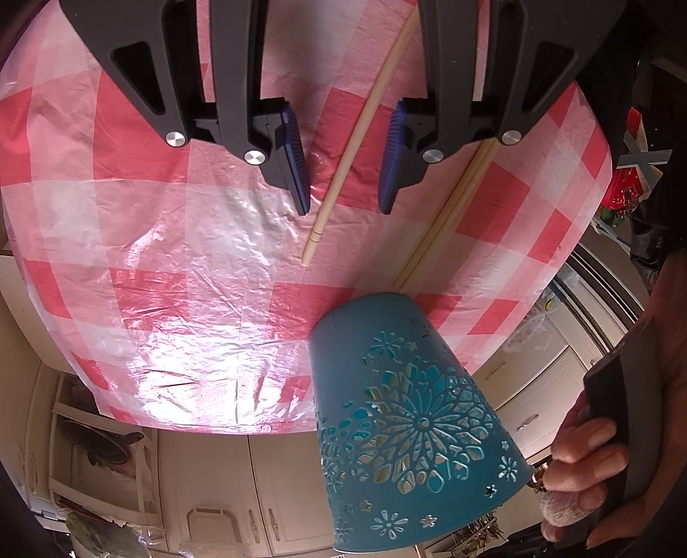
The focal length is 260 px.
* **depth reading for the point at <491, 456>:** 91 mm
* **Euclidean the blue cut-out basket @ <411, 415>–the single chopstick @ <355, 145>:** 138 mm
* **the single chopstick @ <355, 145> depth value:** 120 mm
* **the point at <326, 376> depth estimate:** 160 mm
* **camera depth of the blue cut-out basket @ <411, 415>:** 116 mm
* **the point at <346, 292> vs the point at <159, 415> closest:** the point at <346, 292>
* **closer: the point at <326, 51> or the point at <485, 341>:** the point at <326, 51>
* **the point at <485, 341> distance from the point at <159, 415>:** 427 mm
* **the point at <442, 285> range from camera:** 207 mm
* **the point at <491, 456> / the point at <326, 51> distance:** 205 mm
